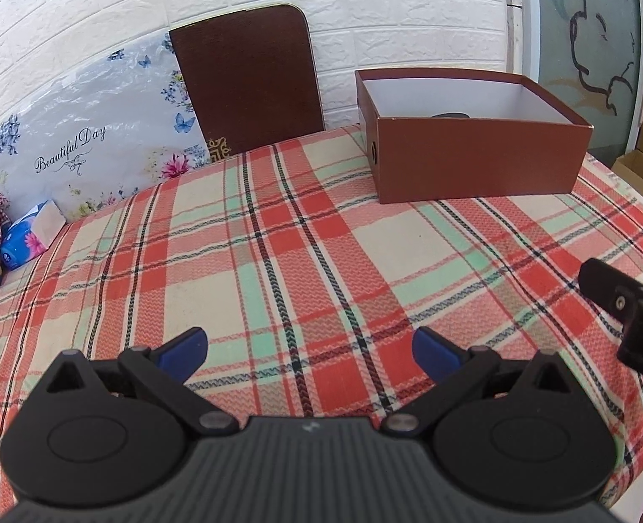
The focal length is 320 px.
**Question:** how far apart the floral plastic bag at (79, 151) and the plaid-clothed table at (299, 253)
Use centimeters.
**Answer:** 44.3cm.

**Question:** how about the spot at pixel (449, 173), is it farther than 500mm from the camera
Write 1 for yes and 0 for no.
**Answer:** 0

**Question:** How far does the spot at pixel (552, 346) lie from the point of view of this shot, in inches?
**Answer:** 7.4in.

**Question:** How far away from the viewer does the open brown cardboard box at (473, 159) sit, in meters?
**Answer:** 0.299m.

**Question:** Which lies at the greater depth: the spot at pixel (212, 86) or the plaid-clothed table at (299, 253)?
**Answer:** The spot at pixel (212, 86).

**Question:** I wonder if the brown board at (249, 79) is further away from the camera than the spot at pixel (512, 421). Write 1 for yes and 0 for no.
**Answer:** 1

